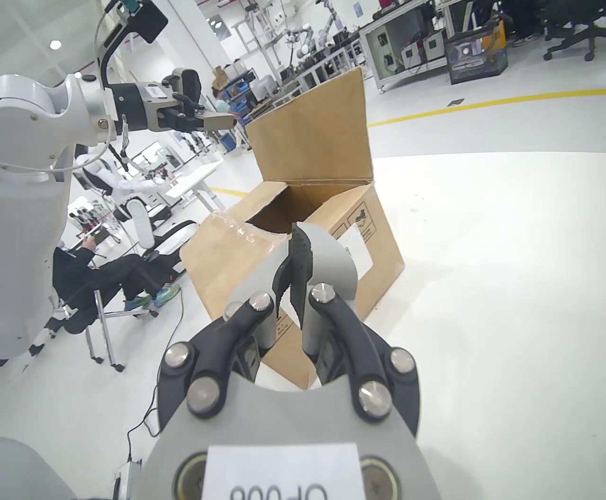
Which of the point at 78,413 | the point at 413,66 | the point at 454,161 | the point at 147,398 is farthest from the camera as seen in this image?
the point at 413,66

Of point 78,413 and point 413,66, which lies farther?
point 413,66

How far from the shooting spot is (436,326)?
268mm

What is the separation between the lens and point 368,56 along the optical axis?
10.012 ft

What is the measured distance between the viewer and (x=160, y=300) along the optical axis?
80.30 inches

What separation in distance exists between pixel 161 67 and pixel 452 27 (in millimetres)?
6291

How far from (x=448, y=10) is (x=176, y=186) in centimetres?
357.7

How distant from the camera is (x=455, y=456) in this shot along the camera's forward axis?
0.18 meters

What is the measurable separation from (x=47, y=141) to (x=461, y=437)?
509mm

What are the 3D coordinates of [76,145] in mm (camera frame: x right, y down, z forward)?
(-256, -118, 261)

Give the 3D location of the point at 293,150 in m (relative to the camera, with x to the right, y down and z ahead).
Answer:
(0.004, -0.148, 0.363)

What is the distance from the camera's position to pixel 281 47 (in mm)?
5235

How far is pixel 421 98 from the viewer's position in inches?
94.50

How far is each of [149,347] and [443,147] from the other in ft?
8.61

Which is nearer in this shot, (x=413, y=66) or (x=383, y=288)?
(x=383, y=288)

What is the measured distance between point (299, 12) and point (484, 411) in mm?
7019

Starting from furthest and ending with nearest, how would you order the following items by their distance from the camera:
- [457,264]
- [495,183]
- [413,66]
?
[413,66] > [495,183] > [457,264]

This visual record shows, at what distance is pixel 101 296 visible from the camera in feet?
5.55

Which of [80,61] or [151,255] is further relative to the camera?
[80,61]

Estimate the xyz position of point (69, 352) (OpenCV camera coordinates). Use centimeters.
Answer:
(-234.1, 116.6, 230.2)

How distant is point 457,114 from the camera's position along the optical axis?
1.78 m

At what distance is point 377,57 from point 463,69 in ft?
4.52

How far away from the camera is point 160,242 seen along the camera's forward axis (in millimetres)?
2377
